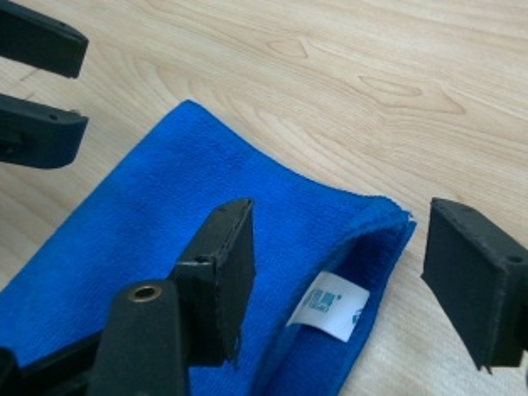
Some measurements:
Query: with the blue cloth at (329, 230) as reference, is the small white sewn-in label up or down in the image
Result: down
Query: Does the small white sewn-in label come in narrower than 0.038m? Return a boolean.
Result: True
